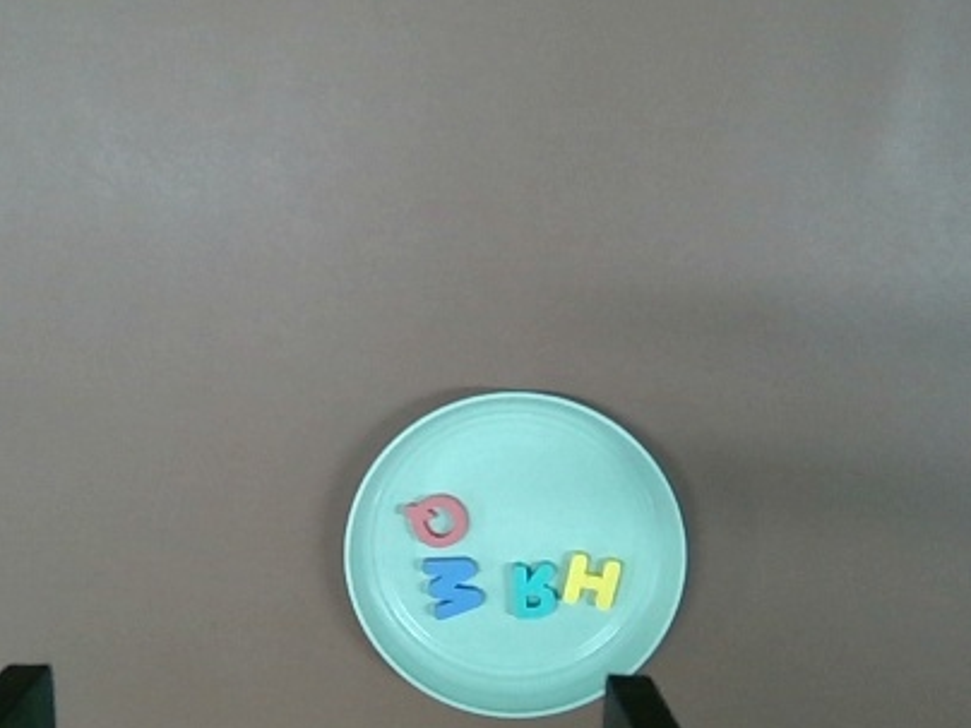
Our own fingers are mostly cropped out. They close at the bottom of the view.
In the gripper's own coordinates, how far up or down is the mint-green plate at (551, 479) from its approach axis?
down by 0.040 metres
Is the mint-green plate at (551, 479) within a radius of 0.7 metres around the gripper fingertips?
yes
